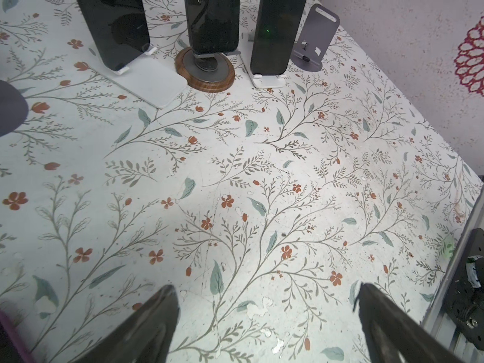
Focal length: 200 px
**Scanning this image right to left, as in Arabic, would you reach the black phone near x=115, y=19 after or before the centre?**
after

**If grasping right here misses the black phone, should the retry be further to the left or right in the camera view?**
left

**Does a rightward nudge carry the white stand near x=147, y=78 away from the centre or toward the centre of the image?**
toward the centre

